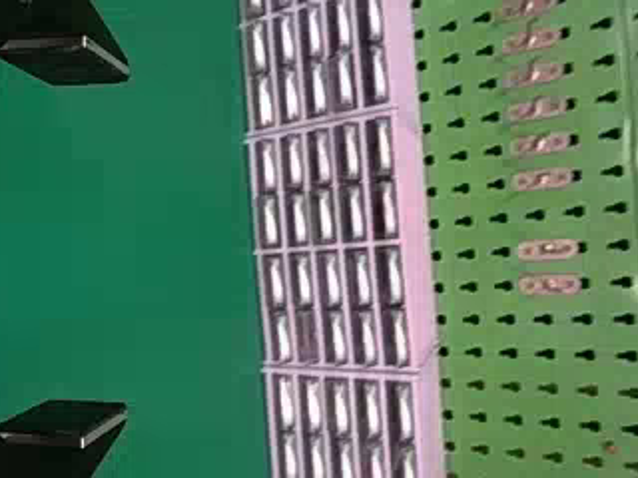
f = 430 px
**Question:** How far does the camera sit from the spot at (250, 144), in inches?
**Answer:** About 24.4 in from the camera.

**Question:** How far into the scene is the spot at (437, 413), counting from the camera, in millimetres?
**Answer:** That's 633 mm.

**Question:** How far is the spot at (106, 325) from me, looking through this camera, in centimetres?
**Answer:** 41.5 cm, roughly.

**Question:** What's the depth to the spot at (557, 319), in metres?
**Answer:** Its depth is about 0.589 m.

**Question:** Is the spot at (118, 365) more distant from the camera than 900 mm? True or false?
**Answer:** false

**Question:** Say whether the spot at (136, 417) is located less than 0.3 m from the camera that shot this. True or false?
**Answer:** false

